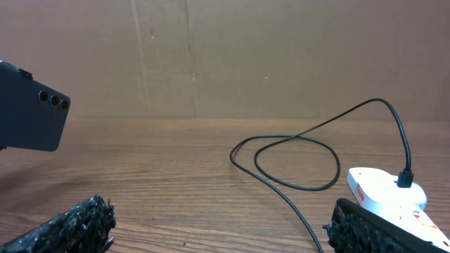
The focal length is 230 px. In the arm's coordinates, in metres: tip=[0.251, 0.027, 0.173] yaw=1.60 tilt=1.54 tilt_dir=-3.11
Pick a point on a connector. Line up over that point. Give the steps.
Connector: pixel (406, 175)
Spot straight below the gripper: below the image
Error right in the image ≈ 0.233 m
Error up in the image ≈ 0.167 m
Image right, in the arm's axes = (cos(yaw), sin(yaw)) = (cos(1.60), sin(1.60)) = (-0.029, 1.000)
Image up, in the arm's axes = (-sin(yaw), cos(yaw)) = (-1.000, -0.029)
Move = error right × image right + error up × image up = 0.233 × (-0.029, 1.000) + 0.167 × (-1.000, -0.029) = (-0.174, 0.228) m
Goal = tip + move = (0.251, 0.027) + (-0.174, 0.228) = (0.077, 0.255) m
Distance to move = √((-0.174)² + 0.228²) = 0.287 m
Lined up before moving (within 0.02 m)? 0.287 ≥ 0.02, so no
